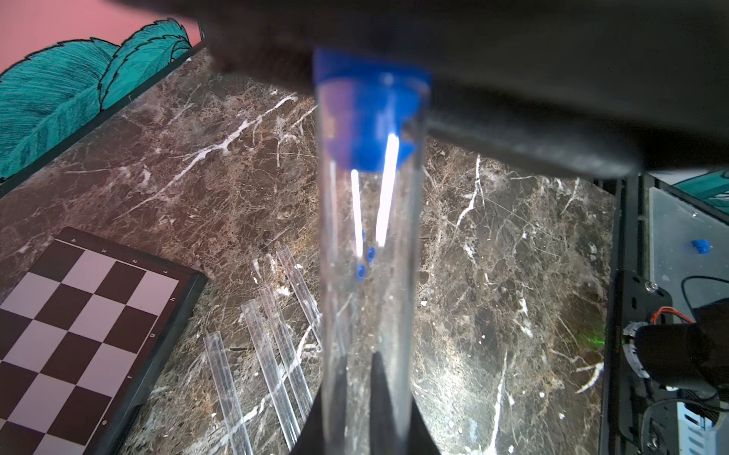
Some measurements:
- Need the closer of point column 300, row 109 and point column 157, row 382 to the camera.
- point column 157, row 382
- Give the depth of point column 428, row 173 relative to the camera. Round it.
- 39 cm
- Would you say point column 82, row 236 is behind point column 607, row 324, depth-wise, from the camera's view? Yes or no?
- no
